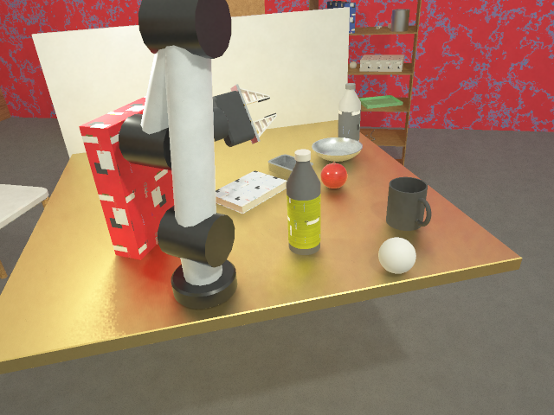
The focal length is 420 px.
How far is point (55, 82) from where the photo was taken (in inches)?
51.95

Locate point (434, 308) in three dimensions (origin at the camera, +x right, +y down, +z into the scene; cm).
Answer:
(57.9, 37.0, 157.0)

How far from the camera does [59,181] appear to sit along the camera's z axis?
123.6 centimetres

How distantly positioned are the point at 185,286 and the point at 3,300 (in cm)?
35.4

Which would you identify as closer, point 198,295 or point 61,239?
point 198,295

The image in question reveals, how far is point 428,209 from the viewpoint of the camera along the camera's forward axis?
86.3cm

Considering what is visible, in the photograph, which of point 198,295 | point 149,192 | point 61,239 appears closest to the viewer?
point 198,295

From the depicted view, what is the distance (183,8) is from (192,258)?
1.223ft

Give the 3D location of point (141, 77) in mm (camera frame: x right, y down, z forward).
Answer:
(-442, -425, 1372)

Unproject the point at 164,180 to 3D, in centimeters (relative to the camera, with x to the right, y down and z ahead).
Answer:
(-24.4, -5.9, 91.7)

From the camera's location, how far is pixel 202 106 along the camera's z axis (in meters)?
0.623

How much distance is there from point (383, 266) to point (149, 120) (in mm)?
483

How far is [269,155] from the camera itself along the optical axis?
133.5 centimetres

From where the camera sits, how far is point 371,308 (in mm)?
1584

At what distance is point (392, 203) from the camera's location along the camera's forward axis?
35.86 inches

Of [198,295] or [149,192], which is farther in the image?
[149,192]

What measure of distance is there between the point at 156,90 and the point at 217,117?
154 millimetres

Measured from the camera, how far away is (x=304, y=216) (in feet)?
2.675

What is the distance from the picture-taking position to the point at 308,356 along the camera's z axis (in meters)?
1.399

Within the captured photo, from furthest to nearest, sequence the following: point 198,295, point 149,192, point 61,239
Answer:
point 61,239 > point 149,192 > point 198,295

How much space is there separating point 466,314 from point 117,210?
1278 millimetres

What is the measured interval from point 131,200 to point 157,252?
0.137m
